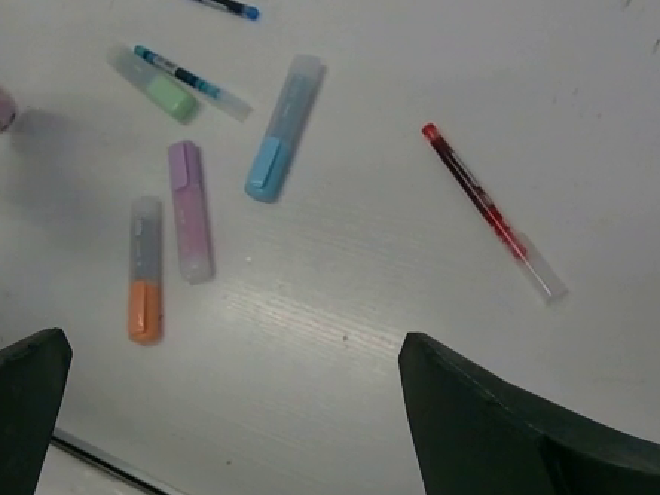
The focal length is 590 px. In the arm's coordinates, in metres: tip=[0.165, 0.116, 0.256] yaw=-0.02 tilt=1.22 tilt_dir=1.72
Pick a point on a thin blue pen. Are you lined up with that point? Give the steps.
Thin blue pen: at (189, 79)
Spot straight below the gripper: (407, 411)
Error right in the image ≈ -0.159 m
Error up in the image ≈ 0.276 m
Image right, in the arm's axes = (cos(yaw), sin(yaw)) = (cos(-0.02), sin(-0.02)) = (1.000, -0.020)
Image up, in the arm's axes = (-sin(yaw), cos(yaw)) = (0.020, 1.000)
Move = error right · image right + error up · image up = -0.159 · (1.000, -0.020) + 0.276 · (0.020, 1.000) = (-0.153, 0.279) m
Target = tip + move = (0.165, 0.116) + (-0.153, 0.279) = (0.012, 0.395) m
Distance to move = √((-0.153)² + 0.279²) = 0.318 m
Lined up (within 0.02 m)? 0.318 ≥ 0.02, so no
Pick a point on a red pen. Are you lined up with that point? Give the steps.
Red pen: at (492, 211)
Spot straight below the gripper: (407, 411)
Error right in the image ≈ 0.063 m
Error up in the image ≈ 0.120 m
Image right, in the arm's axes = (cos(yaw), sin(yaw)) = (cos(-0.02), sin(-0.02)) = (1.000, -0.020)
Image up, in the arm's axes = (-sin(yaw), cos(yaw)) = (0.020, 1.000)
Move = error right · image right + error up · image up = 0.063 · (1.000, -0.020) + 0.120 · (0.020, 1.000) = (0.065, 0.119) m
Target = tip + move = (0.165, 0.116) + (0.065, 0.119) = (0.230, 0.235) m
Distance to move = √(0.065² + 0.119²) = 0.136 m
Lined up (within 0.02 m)? 0.136 ≥ 0.02, so no
